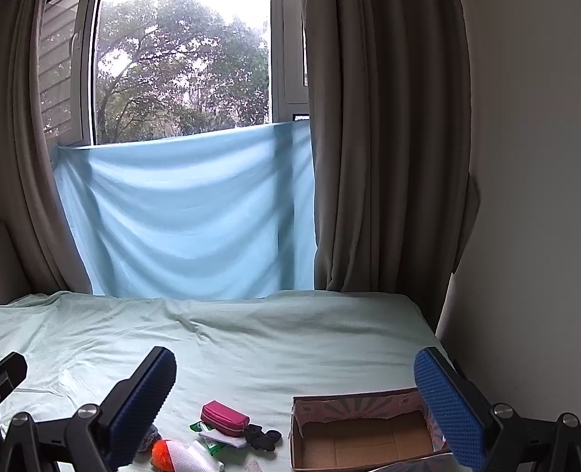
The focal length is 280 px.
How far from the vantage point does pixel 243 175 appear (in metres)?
1.078

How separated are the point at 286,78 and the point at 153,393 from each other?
1109mm

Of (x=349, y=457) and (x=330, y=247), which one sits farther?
(x=330, y=247)

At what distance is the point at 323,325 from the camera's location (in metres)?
0.830

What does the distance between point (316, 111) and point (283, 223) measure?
0.485 meters

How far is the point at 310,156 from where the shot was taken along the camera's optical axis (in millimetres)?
1058

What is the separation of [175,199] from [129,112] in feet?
1.526

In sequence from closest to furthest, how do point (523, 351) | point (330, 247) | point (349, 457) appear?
point (349, 457)
point (523, 351)
point (330, 247)

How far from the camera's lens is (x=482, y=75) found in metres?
0.661

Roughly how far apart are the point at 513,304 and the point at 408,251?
0.465m

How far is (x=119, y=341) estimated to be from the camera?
781 millimetres

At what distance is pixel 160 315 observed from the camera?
91.0 cm

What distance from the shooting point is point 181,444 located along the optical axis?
17.11 inches

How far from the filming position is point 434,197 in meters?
0.906

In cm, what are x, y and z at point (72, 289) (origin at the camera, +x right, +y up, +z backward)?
(-108.3, -22.7, -107.5)

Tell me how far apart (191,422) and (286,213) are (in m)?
0.825

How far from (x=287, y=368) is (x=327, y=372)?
0.110 metres

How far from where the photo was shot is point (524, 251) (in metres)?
0.570

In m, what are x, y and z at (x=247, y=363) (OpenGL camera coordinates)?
(-0.121, -0.350, -0.721)

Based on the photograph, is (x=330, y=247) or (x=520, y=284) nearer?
(x=520, y=284)

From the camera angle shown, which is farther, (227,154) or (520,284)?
(227,154)

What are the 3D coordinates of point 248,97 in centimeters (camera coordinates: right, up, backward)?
(-16.5, 54.8, -101.6)

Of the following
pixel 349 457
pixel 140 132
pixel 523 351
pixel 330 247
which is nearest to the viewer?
pixel 349 457
